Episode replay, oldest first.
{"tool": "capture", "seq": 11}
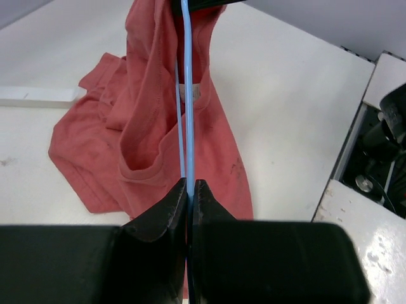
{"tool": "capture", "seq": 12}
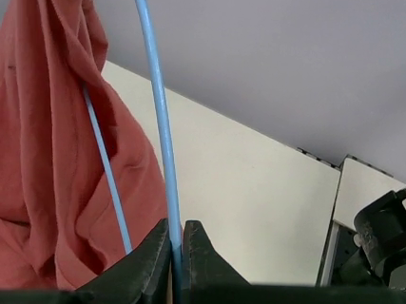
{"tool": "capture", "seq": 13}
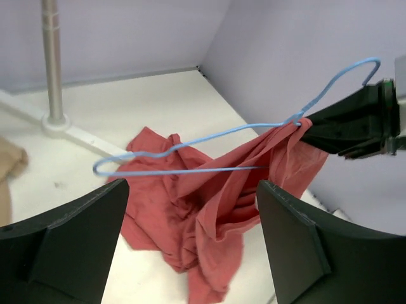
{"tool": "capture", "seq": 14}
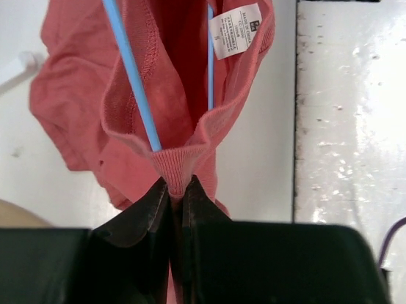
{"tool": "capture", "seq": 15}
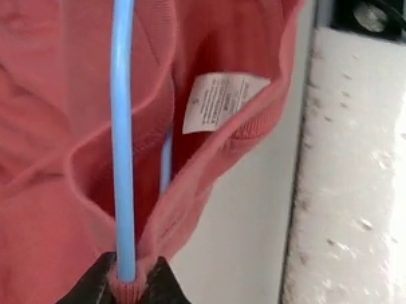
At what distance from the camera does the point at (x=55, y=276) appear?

About 38.3 centimetres

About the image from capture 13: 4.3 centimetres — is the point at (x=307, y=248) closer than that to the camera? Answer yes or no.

No

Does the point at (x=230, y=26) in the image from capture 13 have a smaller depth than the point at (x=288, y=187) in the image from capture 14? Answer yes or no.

No

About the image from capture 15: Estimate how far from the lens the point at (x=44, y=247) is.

About 38.9 centimetres

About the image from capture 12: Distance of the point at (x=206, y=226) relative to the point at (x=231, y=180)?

About 10.9 centimetres

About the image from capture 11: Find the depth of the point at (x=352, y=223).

About 38.3 centimetres

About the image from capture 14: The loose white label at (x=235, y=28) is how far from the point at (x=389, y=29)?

About 42.3 centimetres

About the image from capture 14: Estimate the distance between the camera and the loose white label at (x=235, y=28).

About 16.1 centimetres

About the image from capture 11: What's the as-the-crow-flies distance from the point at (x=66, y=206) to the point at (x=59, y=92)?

About 20.2 centimetres

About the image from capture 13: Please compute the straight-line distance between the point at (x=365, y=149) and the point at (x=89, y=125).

About 56.1 centimetres

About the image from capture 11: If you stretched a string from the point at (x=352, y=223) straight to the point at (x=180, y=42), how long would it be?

About 36.4 centimetres

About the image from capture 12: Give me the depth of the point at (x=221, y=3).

About 65.9 centimetres

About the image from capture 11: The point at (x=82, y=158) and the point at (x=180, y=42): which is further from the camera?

The point at (x=82, y=158)

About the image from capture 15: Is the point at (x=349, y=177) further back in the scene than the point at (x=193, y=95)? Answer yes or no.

Yes

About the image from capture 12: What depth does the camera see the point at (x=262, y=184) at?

About 59.2 centimetres

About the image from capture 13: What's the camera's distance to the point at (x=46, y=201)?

About 45.8 centimetres

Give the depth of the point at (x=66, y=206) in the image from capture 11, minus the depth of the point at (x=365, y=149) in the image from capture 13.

6.9 centimetres

